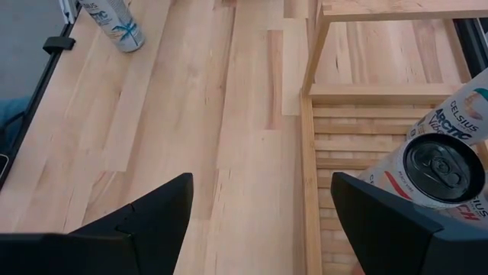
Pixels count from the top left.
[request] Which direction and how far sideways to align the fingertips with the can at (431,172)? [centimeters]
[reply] right: 13.2
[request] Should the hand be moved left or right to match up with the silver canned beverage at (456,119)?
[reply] right
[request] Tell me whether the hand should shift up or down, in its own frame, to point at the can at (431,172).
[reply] down
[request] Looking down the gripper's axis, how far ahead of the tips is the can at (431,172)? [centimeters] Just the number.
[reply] 6.9
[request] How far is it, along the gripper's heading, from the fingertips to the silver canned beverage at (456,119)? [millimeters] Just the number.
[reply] 155
